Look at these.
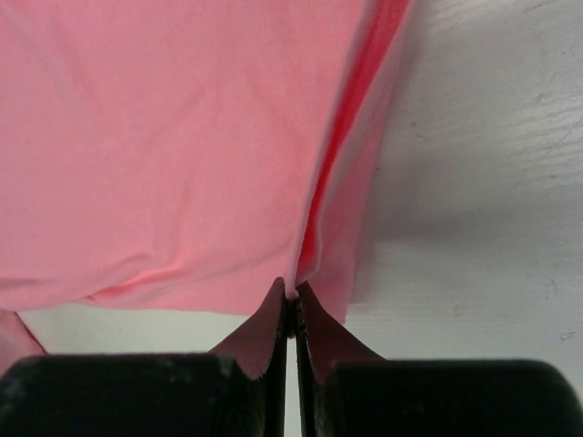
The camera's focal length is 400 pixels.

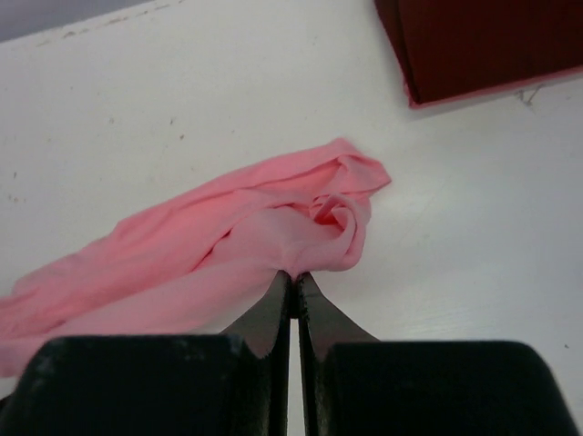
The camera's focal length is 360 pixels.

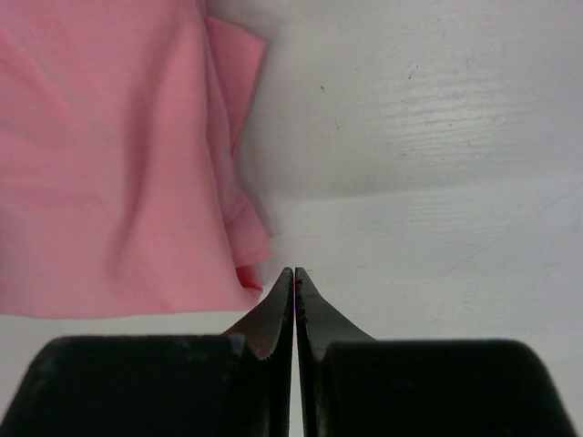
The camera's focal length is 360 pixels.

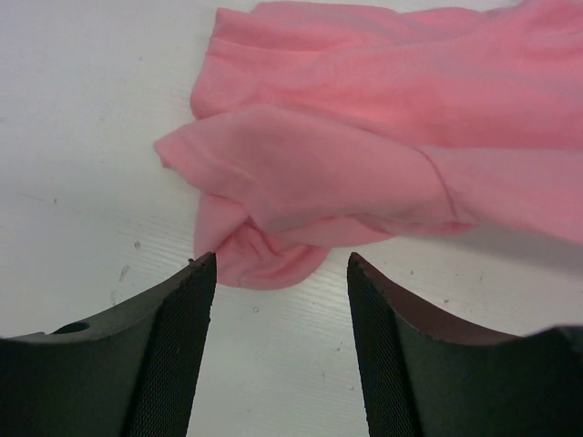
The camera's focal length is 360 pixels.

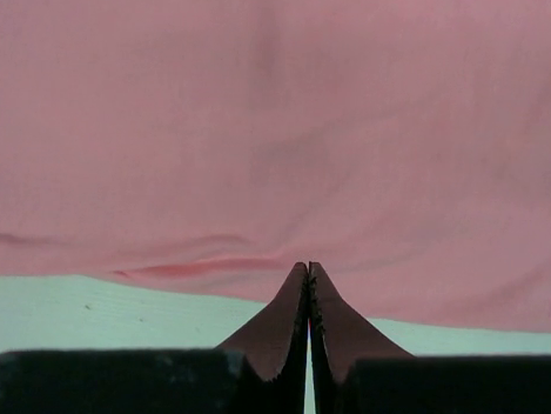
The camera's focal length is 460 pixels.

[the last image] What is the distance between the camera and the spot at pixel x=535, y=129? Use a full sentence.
The camera sees the spot at pixel x=535, y=129 at a depth of 201 mm.

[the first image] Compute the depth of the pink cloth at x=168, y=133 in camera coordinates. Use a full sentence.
The pink cloth at x=168, y=133 sits 185 mm from the camera.

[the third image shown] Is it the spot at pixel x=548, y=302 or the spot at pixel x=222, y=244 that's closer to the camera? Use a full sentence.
Of the two, the spot at pixel x=548, y=302 and the spot at pixel x=222, y=244, the one nearest the camera is the spot at pixel x=222, y=244.

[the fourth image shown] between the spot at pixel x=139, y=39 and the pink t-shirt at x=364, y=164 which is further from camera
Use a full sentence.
Of the two, the spot at pixel x=139, y=39 and the pink t-shirt at x=364, y=164, the farther is the spot at pixel x=139, y=39.

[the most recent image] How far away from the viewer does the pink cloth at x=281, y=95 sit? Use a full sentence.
The depth of the pink cloth at x=281, y=95 is 213 mm.

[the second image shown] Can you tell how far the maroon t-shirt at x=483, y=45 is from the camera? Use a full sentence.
The camera is separated from the maroon t-shirt at x=483, y=45 by 387 mm.

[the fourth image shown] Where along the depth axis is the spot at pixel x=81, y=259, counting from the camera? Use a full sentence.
The camera is separated from the spot at pixel x=81, y=259 by 240 mm.

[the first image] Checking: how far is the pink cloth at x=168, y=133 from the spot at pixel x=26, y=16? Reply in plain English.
Straight-line distance, the pink cloth at x=168, y=133 to the spot at pixel x=26, y=16: 90 mm.

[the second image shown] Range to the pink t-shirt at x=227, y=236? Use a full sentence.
The pink t-shirt at x=227, y=236 sits 434 mm from the camera.

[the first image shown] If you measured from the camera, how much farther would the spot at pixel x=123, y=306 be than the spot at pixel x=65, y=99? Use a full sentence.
Taking the spot at pixel x=65, y=99 as the reference, the spot at pixel x=123, y=306 is farther away by 50 mm.

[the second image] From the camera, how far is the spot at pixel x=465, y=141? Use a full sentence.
The spot at pixel x=465, y=141 is at a depth of 435 mm.

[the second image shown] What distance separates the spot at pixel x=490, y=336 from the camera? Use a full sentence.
Seen from the camera, the spot at pixel x=490, y=336 lies at a depth of 415 mm.

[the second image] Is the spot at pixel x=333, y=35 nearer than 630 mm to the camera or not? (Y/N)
Y

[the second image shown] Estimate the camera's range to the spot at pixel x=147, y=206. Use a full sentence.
The spot at pixel x=147, y=206 has a depth from the camera of 479 mm.

